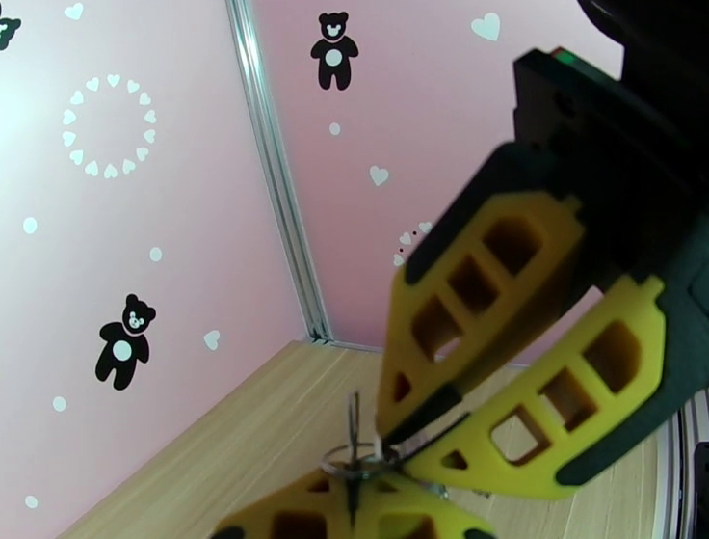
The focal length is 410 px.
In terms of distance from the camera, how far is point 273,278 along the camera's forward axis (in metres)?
0.810

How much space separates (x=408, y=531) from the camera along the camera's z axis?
71mm

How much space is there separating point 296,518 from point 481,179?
0.079m

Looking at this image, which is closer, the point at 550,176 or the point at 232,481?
the point at 550,176

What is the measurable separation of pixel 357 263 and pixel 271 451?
396 mm

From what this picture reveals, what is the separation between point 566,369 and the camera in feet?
0.209

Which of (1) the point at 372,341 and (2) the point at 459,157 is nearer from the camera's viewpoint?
(2) the point at 459,157

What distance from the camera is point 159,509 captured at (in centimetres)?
43.5

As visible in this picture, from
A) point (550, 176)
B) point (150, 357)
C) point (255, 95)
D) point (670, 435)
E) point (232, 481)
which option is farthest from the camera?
point (255, 95)

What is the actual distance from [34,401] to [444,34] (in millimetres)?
808

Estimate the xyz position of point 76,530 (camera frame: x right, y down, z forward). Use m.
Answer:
(-0.418, 0.388, 0.382)

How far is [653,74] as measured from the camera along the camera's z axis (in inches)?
2.28

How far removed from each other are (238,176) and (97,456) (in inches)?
22.05

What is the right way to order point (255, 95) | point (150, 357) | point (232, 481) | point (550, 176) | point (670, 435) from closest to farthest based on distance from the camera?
point (550, 176), point (670, 435), point (232, 481), point (150, 357), point (255, 95)

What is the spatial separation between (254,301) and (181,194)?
25.4 centimetres

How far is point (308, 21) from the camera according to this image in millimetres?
631

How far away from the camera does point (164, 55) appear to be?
57.4 centimetres

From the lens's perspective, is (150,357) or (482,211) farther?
(150,357)

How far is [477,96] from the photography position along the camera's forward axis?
54.4cm

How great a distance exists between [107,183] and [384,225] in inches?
18.87

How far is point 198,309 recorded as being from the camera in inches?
26.08

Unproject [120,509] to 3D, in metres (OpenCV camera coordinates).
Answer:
(-0.344, 0.349, 0.431)

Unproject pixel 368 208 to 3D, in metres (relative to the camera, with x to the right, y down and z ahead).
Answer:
(0.025, -0.109, 0.728)
